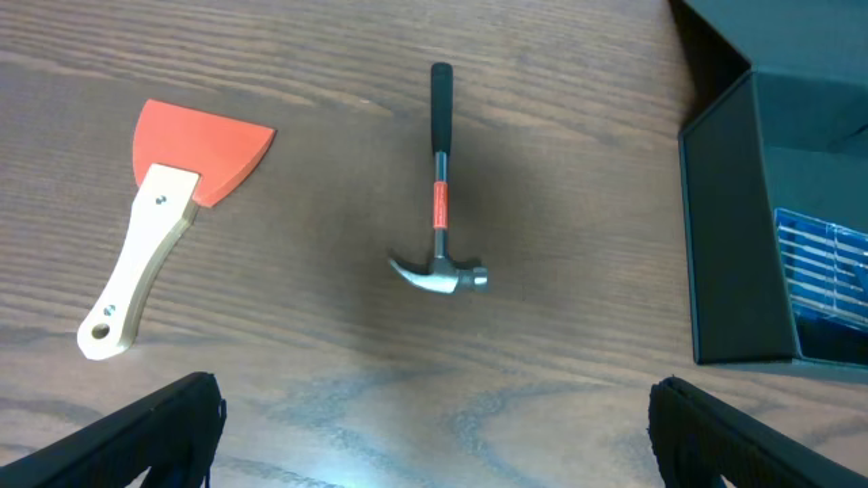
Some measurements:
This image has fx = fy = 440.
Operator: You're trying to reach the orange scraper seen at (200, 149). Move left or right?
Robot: left
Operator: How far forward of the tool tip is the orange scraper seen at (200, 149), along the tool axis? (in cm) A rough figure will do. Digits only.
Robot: 24
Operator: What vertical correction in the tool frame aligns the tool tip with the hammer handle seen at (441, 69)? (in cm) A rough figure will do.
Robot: up: 4
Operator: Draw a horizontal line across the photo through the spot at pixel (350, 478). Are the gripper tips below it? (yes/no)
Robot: no
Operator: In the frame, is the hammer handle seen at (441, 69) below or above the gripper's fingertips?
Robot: above
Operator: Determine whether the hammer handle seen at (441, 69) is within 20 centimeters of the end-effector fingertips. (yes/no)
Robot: no
